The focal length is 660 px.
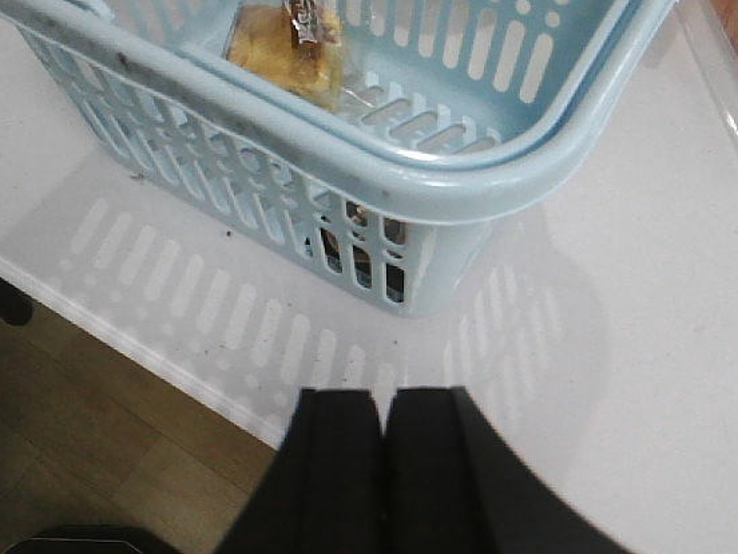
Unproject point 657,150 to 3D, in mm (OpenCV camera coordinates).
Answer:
(195, -86, 446)

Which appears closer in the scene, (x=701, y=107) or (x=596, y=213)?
(x=596, y=213)

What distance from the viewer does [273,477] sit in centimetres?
9.0

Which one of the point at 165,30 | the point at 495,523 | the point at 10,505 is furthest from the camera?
the point at 10,505

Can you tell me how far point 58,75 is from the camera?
347 mm

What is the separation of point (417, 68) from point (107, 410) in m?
0.933

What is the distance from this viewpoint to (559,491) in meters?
0.348

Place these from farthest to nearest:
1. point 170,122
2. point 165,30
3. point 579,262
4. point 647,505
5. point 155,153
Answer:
point 165,30 > point 579,262 > point 155,153 > point 647,505 > point 170,122

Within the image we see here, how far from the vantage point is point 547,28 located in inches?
14.85

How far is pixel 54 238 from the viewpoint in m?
0.411

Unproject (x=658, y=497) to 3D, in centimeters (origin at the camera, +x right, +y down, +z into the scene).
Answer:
(15.0, 11.4, 34.7)

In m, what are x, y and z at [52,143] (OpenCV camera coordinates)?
(-0.212, -0.089, 0.443)

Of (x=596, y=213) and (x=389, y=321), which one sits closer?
(x=389, y=321)

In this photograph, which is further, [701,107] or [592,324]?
[701,107]

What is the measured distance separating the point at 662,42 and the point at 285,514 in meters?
0.512

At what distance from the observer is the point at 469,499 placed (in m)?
0.086

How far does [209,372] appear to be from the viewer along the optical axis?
0.374m

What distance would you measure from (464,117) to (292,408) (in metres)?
0.228

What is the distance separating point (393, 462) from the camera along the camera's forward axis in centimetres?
9.6

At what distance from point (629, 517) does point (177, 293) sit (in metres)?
0.277

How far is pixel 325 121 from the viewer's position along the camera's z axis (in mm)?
218

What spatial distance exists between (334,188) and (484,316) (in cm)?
19.3

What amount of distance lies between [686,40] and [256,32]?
0.319m
